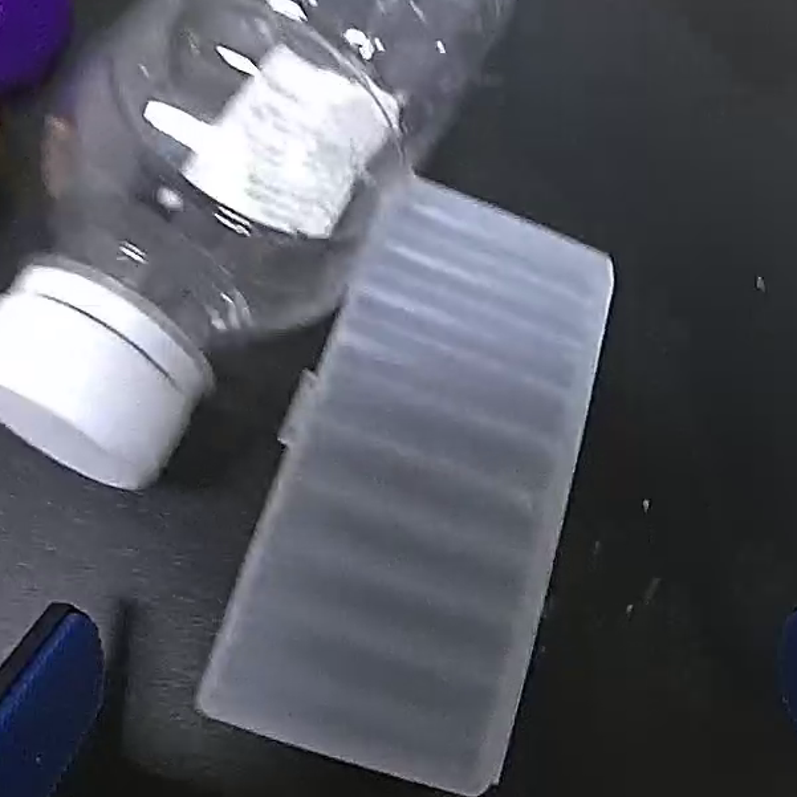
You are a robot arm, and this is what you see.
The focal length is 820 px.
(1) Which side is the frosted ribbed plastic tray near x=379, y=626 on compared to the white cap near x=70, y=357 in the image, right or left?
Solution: Right
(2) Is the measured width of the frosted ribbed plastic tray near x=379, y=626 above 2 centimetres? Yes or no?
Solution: Yes
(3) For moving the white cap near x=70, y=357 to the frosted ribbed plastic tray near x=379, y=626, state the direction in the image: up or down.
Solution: Down
